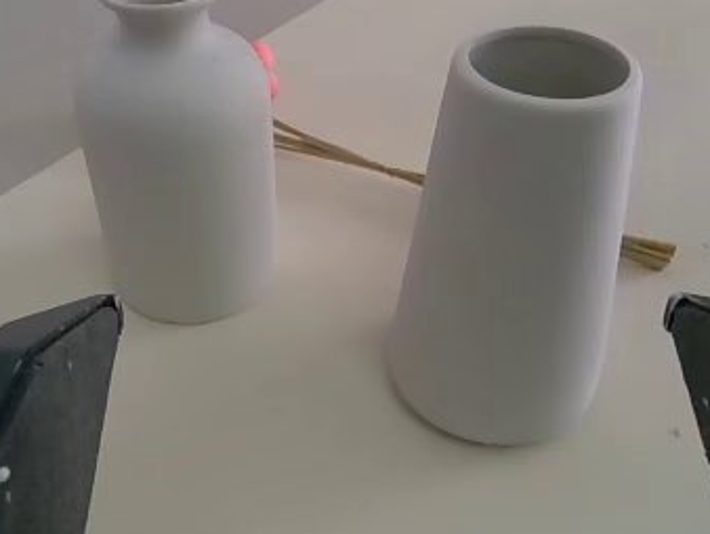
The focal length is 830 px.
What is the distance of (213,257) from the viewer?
0.33m

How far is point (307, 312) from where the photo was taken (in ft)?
1.18

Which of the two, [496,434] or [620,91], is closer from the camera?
[620,91]

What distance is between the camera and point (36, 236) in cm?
39.1

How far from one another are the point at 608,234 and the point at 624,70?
0.05 m

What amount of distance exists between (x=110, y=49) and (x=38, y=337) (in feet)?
0.76

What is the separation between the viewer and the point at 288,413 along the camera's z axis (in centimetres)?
31.9

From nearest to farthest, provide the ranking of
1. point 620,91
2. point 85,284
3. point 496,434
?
point 620,91 < point 496,434 < point 85,284

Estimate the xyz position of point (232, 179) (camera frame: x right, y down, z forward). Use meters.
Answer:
(-0.048, -0.034, 0.319)

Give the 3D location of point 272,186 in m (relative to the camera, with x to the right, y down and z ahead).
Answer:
(-0.035, -0.034, 0.351)

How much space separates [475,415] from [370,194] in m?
0.16

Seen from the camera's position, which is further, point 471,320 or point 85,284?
point 85,284

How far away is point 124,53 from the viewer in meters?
0.29

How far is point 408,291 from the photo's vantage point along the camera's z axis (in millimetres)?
295

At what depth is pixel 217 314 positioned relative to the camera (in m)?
0.35

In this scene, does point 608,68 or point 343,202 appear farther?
point 343,202

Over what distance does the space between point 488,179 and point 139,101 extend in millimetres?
126

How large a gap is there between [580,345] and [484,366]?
1.32 inches

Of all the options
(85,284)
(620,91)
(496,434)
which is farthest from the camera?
(85,284)

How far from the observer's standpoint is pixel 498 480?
297mm

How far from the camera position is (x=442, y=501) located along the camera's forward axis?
290 millimetres

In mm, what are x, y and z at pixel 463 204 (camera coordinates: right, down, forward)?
(33, -19, 257)

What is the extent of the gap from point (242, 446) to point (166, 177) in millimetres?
104
